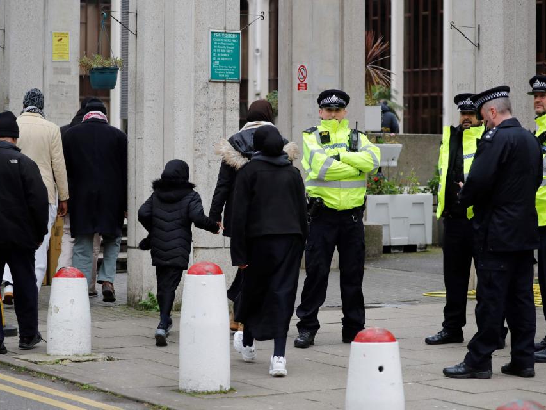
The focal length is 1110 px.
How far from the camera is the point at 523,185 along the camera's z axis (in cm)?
786

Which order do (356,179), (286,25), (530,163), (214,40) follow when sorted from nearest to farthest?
(530,163) → (356,179) → (214,40) → (286,25)

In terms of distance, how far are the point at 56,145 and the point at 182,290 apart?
1.98m

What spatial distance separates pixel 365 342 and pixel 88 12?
45.8 metres

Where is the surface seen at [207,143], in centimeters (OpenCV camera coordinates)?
(-68, -63, 1144)

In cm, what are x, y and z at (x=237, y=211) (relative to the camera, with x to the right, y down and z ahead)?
(-26, 5, 814)

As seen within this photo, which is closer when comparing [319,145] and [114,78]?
[319,145]

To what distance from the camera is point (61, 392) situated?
24.7 feet

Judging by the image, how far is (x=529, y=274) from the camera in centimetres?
802

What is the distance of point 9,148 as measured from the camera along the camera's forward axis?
9.21m

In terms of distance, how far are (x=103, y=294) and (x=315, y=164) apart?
3886 millimetres

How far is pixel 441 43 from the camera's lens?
180ft

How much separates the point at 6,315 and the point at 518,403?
8.24 metres

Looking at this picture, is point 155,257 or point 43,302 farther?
point 43,302

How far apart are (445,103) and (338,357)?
1845 inches

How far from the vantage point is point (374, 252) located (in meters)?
17.5

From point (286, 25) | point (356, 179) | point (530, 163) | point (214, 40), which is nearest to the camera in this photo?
point (530, 163)

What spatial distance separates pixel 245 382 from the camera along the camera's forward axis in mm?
7796

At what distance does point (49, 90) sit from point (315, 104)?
4695 mm

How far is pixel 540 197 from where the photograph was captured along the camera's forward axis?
29.2 ft

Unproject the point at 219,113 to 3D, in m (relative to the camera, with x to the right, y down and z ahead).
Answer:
(-0.55, -0.94, 11.48)

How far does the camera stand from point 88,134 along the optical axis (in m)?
12.0

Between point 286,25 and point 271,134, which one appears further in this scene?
point 286,25
